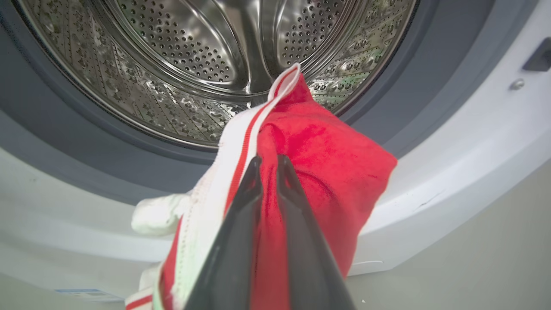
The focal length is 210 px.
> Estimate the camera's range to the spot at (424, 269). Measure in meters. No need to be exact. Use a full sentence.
The spot at (424, 269) is at a depth of 0.49 m.
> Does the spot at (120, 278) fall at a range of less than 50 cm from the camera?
yes
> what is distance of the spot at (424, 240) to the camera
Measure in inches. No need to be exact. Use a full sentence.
The depth of the spot at (424, 240) is 12 in.
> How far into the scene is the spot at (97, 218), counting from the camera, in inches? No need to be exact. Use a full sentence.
Seen from the camera, the spot at (97, 218) lies at a depth of 8 in.
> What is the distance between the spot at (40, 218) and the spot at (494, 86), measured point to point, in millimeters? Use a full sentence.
The distance of the spot at (40, 218) from the spot at (494, 86) is about 407 mm.
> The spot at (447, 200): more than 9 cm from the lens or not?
yes
